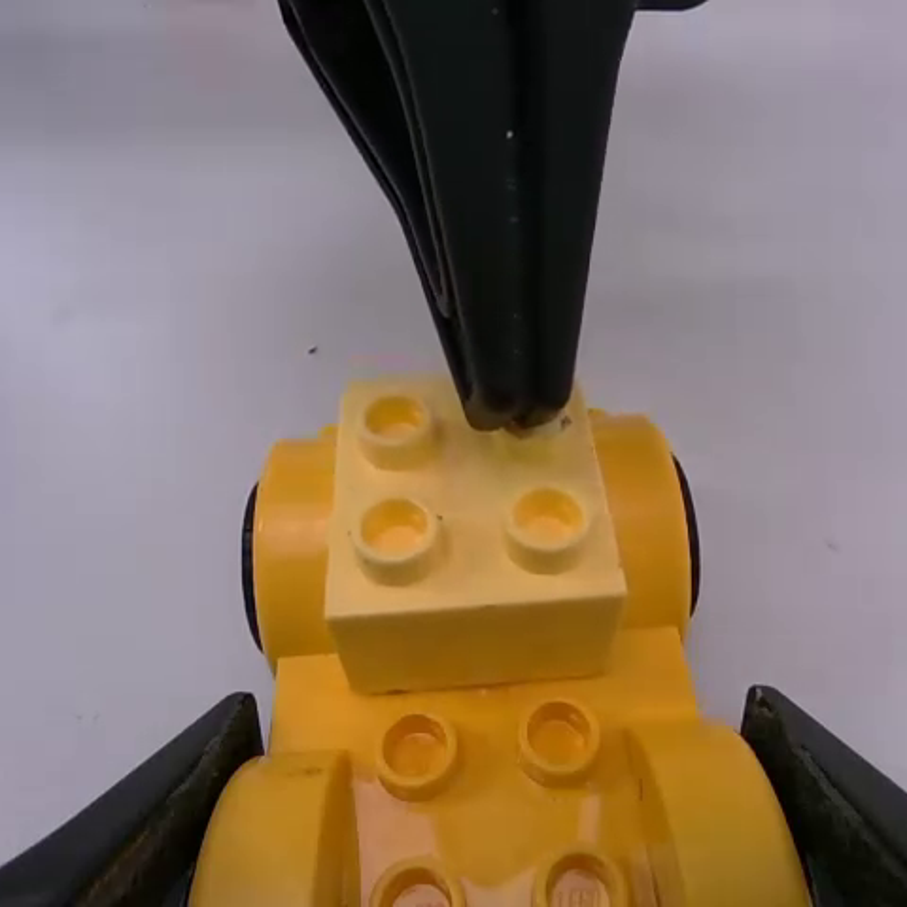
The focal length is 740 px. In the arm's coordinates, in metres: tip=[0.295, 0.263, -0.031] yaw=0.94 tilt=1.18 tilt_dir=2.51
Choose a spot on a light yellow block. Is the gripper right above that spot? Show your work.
Light yellow block: pixel (471, 567)
Where the gripper would land: (506, 734)
Offset right in the picture ≈ -0.004 m
Offset up in the picture ≈ 0.008 m
Picture right, in the arm's axes = (cos(yaw), sin(yaw)) = (cos(0.94), sin(0.94)) = (0.590, 0.808)
Picture up, in the arm's axes = (-sin(yaw), cos(yaw)) = (-0.808, 0.590)
Move = offset right × picture right + offset up × picture up = -0.004 × (0.590, 0.808) + 0.008 × (-0.808, 0.590) = (-0.009, 0.001) m
Goal = tip + move = (0.295, 0.263) + (-0.009, 0.001) = (0.286, 0.264) m
Length of the move = √((-0.009)² + 0.001²) = 0.009 m
Lined up (within 0.02 m)? 0.009 < 0.02, so yes
